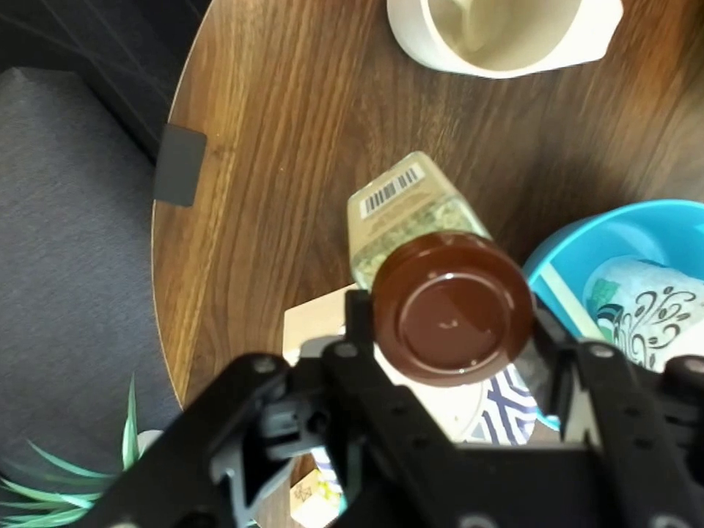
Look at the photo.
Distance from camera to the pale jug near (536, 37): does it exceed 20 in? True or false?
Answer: false
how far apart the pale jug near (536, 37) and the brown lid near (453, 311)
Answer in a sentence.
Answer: The Euclidean distance from the pale jug near (536, 37) to the brown lid near (453, 311) measures 7.7 in.
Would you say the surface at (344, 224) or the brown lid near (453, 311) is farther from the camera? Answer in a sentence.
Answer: In terms of distance to the camera, between the surface at (344, 224) and the brown lid near (453, 311) the larger belongs to the surface at (344, 224).
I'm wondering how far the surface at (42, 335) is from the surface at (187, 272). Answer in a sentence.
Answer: The segment joining the surface at (187, 272) and the surface at (42, 335) has a length of 33.0 in.
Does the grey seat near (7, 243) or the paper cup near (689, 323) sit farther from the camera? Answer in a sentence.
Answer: Of the grey seat near (7, 243) and the paper cup near (689, 323), the one sitting further away is the grey seat.
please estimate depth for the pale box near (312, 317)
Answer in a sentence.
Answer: The distance from the camera to the pale box near (312, 317) is 15.1 in.
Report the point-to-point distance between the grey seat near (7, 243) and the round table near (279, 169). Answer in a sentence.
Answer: A string stretched from the grey seat near (7, 243) to the round table near (279, 169) would measure 33.6 in.
